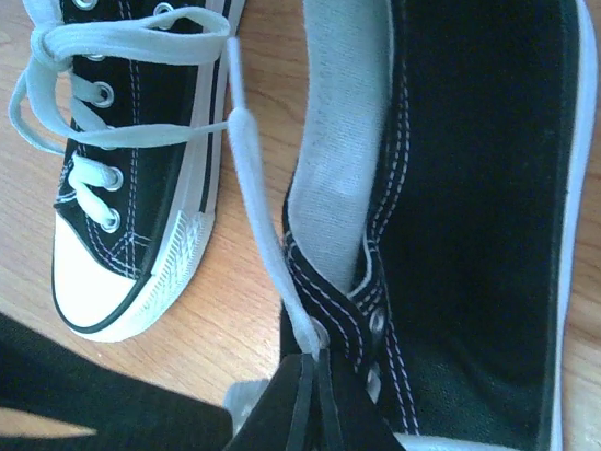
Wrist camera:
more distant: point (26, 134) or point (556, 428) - Point (26, 134)
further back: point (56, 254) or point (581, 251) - Point (56, 254)
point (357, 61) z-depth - 9.6cm
